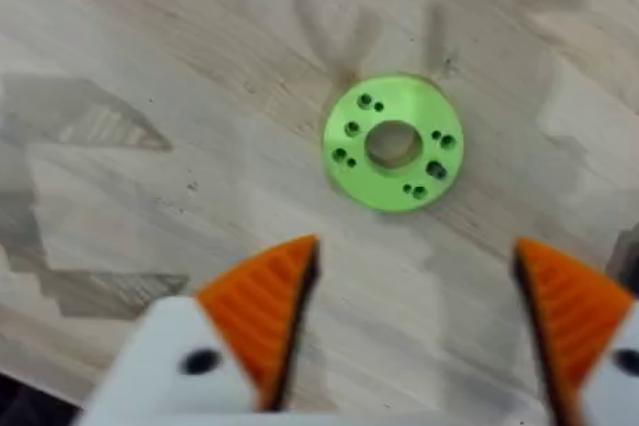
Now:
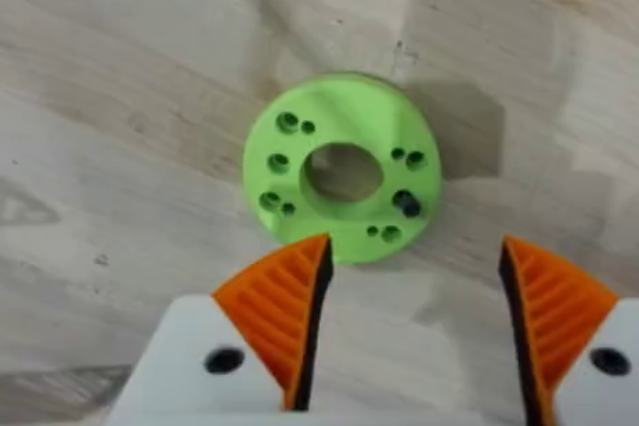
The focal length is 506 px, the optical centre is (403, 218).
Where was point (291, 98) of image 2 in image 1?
[369, 85]
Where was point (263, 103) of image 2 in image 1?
[347, 85]
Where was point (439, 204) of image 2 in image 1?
[456, 176]
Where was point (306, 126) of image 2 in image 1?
[377, 105]
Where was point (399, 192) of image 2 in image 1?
[431, 163]
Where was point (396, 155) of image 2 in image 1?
[434, 136]
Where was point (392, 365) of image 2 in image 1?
[395, 304]
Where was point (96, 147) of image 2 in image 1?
[215, 98]
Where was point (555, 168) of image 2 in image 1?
[539, 165]
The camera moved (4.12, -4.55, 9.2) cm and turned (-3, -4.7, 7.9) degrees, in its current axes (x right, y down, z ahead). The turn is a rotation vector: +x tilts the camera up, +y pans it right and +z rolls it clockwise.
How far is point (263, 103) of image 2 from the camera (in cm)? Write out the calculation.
In image 1: (347, 85)
Lens distortion: small
Without the rotation = (347, 85) rotated by (3, 4.7, -7.9) degrees = (368, 64)
Shift in x = 368 − 263 = 105 px
Pixels from centre = 368 − 403 = -35 px
Depth = (focal length × move right − pixels from centre × move ahead) ÷ shift = (506 × 4.12 − (-35) × 9.2) ÷ 105 = (2084.72 − (-322)) ÷ 105 = 2406.72 ÷ 105 = 22.9 cm
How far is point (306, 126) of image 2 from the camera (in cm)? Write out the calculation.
In image 1: (377, 105)
Lens distortion: small
Without the rotation = (377, 105) rotated by (3, 4.7, -7.9) degrees = (401, 79)
Shift in x = 401 − 306 = 95 px
Pixels from centre = 401 − 403 = -2 px
Depth = (focal length × move right − pixels from centre × move ahead) ÷ shift = (506 × 4.12 − (-2) × 9.2) ÷ 95 = (2084.72 − (-18.4)) ÷ 95 = 2103.12 ÷ 95 = 22.1 cm
